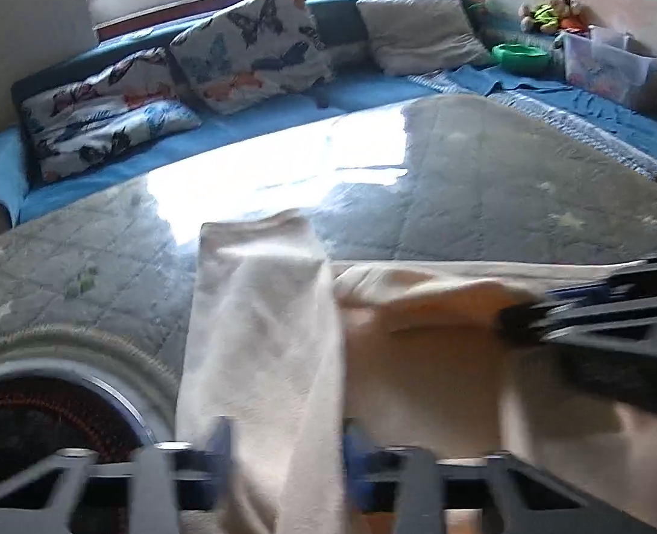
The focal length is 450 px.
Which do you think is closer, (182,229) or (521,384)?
(521,384)

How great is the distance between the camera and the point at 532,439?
16.1 centimetres

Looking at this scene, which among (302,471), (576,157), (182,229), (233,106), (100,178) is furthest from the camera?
(233,106)

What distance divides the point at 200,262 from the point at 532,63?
1992 millimetres

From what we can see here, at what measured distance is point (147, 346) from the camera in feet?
0.79

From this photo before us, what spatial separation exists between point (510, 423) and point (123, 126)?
1.54 metres

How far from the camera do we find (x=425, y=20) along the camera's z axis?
1898 mm

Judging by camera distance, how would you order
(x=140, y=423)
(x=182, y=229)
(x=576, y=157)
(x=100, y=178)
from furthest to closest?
(x=100, y=178)
(x=576, y=157)
(x=182, y=229)
(x=140, y=423)

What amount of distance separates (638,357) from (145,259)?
0.30m

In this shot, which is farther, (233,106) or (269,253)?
(233,106)

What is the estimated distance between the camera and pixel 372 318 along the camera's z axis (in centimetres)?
22.4

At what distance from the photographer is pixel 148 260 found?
309 mm

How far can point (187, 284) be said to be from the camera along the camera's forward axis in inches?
11.09

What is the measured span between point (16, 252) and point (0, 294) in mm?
64

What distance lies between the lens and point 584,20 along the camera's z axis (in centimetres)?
166.9

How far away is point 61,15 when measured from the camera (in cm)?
140.1

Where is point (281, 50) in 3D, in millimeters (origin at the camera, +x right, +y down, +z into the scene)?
(-172, -897, 1694)

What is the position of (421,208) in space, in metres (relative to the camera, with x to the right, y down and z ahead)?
(0.070, -0.045, 0.333)

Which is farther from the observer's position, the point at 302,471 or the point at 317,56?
the point at 317,56

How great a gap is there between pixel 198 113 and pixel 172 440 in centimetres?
164.3

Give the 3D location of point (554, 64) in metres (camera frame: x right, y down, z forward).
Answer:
(1.055, -0.960, 1.737)

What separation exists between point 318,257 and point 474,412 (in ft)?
0.42

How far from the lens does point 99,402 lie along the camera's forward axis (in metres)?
0.21
